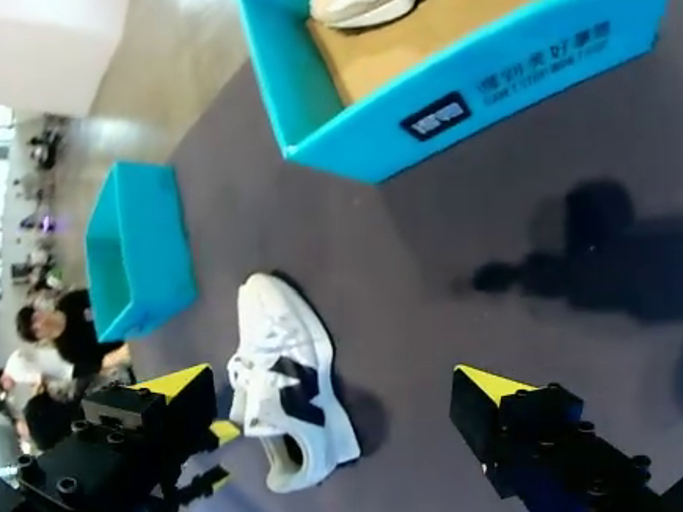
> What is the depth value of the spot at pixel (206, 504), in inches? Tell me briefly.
Seen from the camera, the spot at pixel (206, 504) lies at a depth of 28 in.
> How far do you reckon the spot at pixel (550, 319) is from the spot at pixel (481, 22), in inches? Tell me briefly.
Going straight from the spot at pixel (550, 319) to the spot at pixel (481, 22) covers 12 in.
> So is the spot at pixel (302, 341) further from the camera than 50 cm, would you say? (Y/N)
N
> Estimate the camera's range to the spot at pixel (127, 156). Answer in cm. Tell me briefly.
Measured from the camera, the spot at pixel (127, 156) is 291 cm away.
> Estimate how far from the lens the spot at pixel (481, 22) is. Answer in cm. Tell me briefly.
The spot at pixel (481, 22) sits 27 cm from the camera.
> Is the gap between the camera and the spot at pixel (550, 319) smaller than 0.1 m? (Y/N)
N
